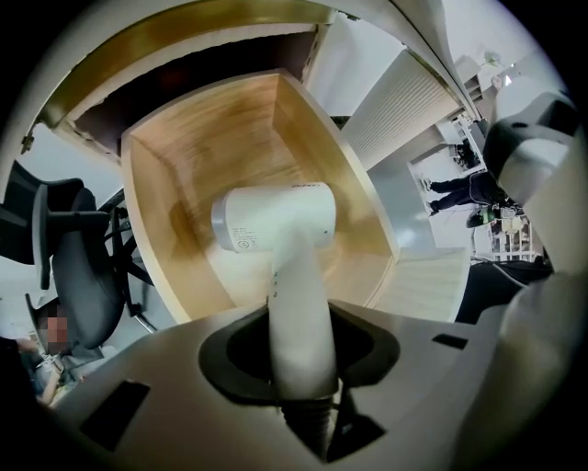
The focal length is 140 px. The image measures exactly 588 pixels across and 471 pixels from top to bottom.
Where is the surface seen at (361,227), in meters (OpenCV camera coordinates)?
(0.082, -0.008, 0.159)

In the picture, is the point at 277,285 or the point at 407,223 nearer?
the point at 277,285

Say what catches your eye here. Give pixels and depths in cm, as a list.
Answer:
- open wooden drawer (230, 128): 17.6 cm
- white hair dryer (275, 216): 11.3 cm

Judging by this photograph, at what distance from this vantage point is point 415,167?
1.205 m

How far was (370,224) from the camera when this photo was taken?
14.2cm

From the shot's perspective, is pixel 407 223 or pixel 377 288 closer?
pixel 377 288

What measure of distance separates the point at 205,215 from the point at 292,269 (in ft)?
0.558

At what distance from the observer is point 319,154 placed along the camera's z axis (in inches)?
6.22

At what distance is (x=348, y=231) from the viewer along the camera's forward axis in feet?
0.616

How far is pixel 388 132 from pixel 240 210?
706 mm

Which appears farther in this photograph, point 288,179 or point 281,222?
point 288,179

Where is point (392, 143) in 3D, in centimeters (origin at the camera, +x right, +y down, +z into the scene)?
(46.1, -43.0, 50.0)

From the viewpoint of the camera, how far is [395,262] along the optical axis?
13.2 cm

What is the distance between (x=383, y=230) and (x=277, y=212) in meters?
0.109

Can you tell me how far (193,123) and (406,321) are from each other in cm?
27.8

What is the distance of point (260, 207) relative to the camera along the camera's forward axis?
11.4 centimetres

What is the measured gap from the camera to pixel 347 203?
0.530 ft

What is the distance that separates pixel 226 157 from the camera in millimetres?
192
